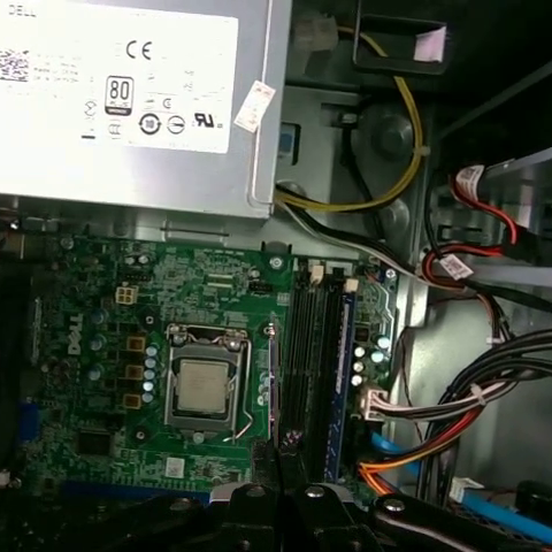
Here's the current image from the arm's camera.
Compared with the CPU socket at (209, 357), is the green circuit board at (115, 299) the object that calls for a narrower grip from the robot hand? No.
From the point of view of a person staring straight into this camera, is the power supply box at (120, 102) toward their right or left? Right.
Would the gripper need to open wider for the green circuit board at (115, 299) than for the CPU socket at (209, 357)? Yes.
